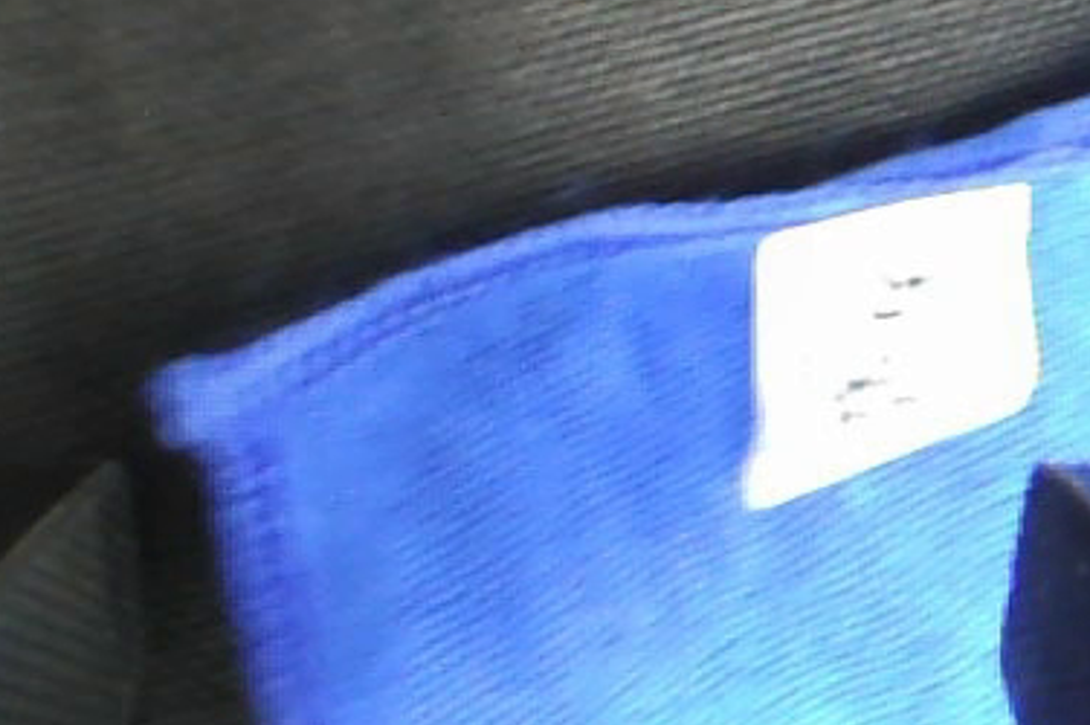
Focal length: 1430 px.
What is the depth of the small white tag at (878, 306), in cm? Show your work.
Actual size: about 2.5 cm
Edge pixels: (858, 213), (911, 454)
Size in pixels = sqrt((911 - 858)^2 + (454 - 213)^2) = 247 px
Depth = focal length * actual size / size in pixels = 1430 * 2.5 / 247 = 14.5 cm
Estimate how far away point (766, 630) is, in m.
0.140
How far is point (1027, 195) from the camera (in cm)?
14.5
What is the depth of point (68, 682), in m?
0.104
